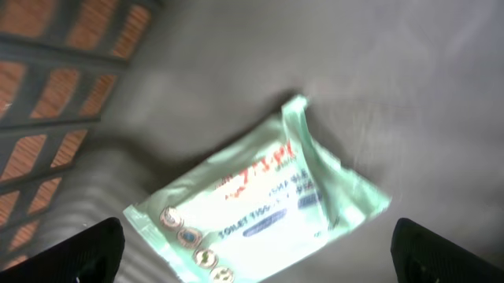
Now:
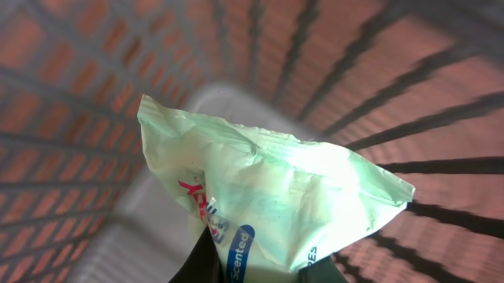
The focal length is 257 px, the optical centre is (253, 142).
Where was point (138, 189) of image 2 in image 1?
[150, 89]
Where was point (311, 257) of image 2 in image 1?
moved
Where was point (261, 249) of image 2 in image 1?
moved
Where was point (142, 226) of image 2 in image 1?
[163, 162]
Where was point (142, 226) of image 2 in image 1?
[162, 163]
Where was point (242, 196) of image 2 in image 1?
moved
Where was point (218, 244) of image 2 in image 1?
on the gripper
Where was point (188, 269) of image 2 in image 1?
on the gripper
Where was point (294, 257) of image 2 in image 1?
moved
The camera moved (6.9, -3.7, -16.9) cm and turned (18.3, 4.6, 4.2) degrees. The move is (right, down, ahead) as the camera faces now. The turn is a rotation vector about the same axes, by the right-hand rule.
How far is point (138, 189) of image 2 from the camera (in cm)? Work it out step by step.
In image 1: (150, 89)
Lens distortion: small
With the camera's turn undone = (150, 89) rotated by (-18.3, -4.6, -4.2) degrees = (126, 180)
Disparity in x = 126 - 138 = -12 px
Pixels from centre = 126 - 253 = -127 px
Depth = (focal length * move right - pixels from centre * move ahead) / disparity = (257 * 6.9 - (-127) * (-16.9)) / (-12) = (1773.3 - 2146.3) / (-12) = -373 / (-12) = 31.1 cm
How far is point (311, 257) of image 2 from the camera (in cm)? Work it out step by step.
In image 1: it moved, so can't triangulate
Depth ~ 6.6 cm
